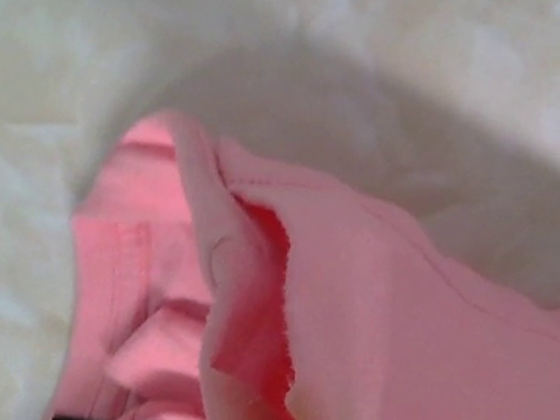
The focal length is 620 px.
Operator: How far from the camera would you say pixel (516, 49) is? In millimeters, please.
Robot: ~218mm.
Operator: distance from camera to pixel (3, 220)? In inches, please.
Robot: ~8.1in.
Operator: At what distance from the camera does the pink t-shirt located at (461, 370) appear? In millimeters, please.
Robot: ~204mm.
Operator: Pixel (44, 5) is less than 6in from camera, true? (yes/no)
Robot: No.
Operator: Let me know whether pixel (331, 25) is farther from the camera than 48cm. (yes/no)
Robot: No.
